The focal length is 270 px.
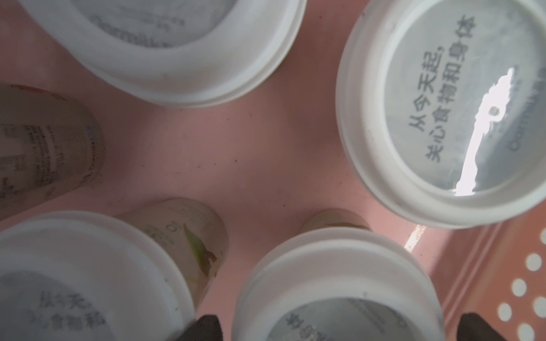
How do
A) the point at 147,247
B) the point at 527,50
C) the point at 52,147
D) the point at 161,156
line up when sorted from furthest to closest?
1. the point at 161,156
2. the point at 52,147
3. the point at 147,247
4. the point at 527,50

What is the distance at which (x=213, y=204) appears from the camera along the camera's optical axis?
16.0 centimetres

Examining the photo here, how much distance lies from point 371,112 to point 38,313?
10.4 cm

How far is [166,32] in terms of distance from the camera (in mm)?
76

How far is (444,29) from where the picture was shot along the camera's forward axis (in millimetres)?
65

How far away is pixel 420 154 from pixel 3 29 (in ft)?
0.67

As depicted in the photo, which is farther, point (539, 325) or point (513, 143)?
point (539, 325)

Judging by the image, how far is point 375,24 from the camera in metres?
0.07

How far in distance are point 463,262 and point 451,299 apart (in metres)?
0.02

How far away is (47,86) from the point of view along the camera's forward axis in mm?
161

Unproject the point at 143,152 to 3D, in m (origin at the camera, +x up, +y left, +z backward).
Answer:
(0.009, 0.068, -0.160)

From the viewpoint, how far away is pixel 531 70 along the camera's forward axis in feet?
0.21

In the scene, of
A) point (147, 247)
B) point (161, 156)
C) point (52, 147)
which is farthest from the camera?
point (161, 156)

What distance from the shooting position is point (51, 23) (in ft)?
0.25

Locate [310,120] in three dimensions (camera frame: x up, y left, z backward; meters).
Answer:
(0.025, -0.022, -0.143)

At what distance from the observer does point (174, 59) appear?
7.6 cm

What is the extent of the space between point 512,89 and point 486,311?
129 mm

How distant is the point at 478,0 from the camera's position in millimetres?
62

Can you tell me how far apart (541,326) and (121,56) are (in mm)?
190

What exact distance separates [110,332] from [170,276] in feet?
0.06

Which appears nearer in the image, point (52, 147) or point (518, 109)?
point (518, 109)

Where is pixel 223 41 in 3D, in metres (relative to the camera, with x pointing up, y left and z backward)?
(0.032, 0.012, -0.074)

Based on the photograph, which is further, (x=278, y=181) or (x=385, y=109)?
(x=278, y=181)
